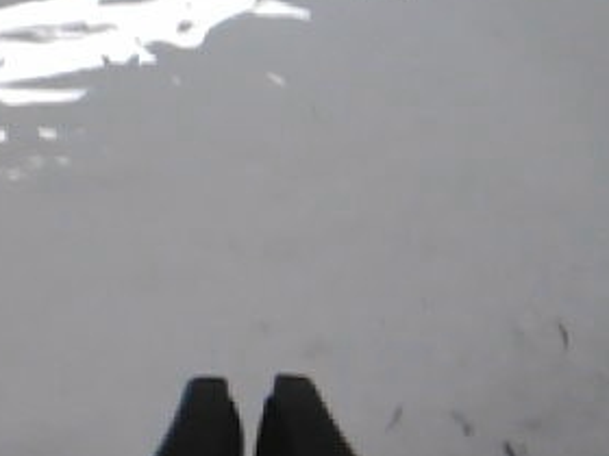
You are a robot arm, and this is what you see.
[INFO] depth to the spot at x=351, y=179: 21.1 centimetres.
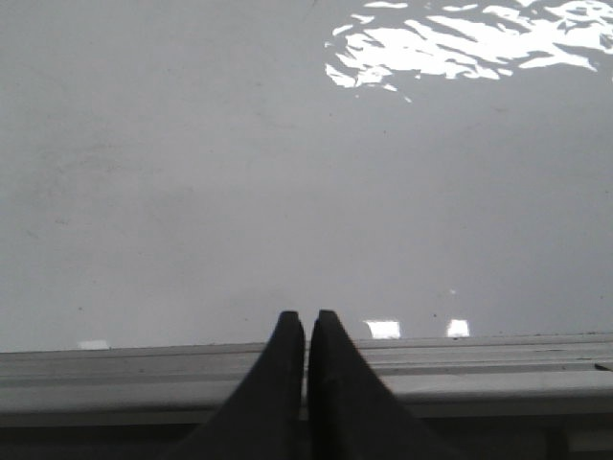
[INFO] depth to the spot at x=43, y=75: 18.8 centimetres.
